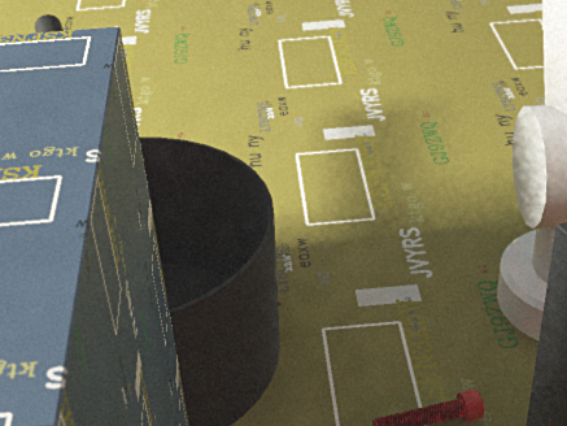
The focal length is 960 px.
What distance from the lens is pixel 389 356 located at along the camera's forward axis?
65.5cm

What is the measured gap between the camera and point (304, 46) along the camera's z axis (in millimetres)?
1046

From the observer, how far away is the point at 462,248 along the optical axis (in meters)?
0.746

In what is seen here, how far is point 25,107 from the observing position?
320 mm

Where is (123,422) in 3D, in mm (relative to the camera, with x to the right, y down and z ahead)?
(-49, 64, 292)

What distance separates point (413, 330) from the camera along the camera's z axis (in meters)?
0.674

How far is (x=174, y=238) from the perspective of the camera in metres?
0.730

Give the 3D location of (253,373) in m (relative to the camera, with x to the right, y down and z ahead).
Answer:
(-0.019, 0.103, 0.610)

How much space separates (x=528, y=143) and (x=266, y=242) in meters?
0.181

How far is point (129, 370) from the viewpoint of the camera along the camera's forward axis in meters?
0.312

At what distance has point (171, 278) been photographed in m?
0.730
